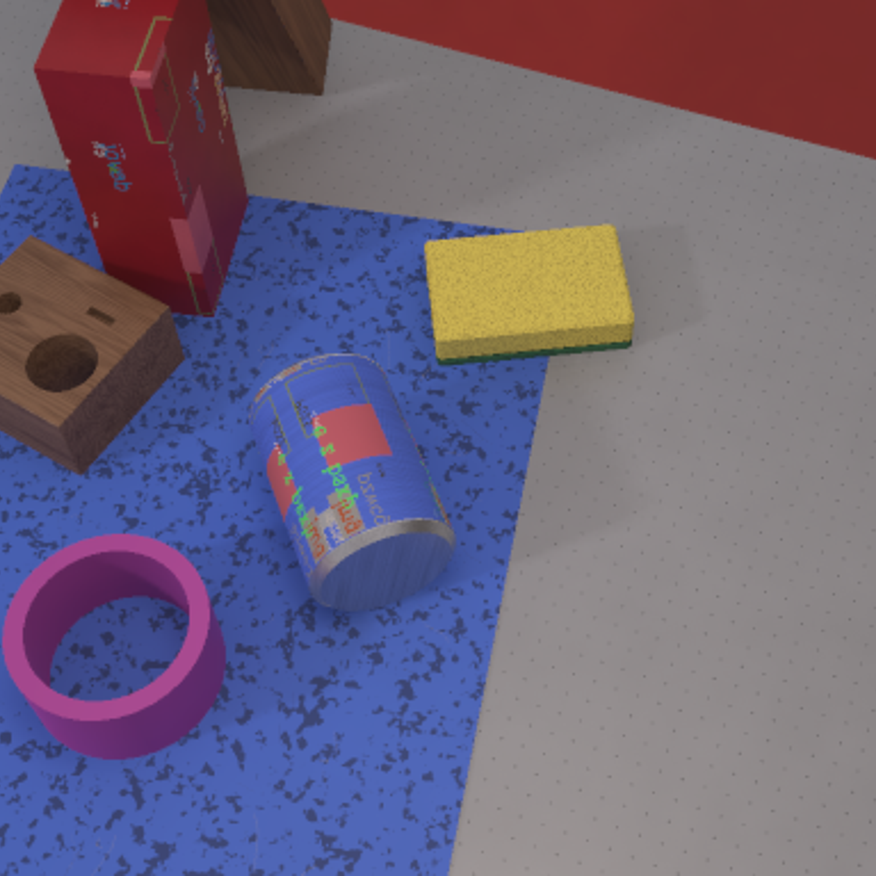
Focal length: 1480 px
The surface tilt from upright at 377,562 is 0°.
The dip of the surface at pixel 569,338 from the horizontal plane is 89°.
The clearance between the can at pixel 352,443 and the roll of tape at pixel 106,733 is 4.5 cm.
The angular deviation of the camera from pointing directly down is 33°.
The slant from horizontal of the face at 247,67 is 63°.
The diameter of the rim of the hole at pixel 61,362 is 3.7 cm.
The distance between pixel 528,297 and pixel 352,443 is 15.8 cm.
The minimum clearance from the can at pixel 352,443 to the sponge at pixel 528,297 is 4.4 cm.
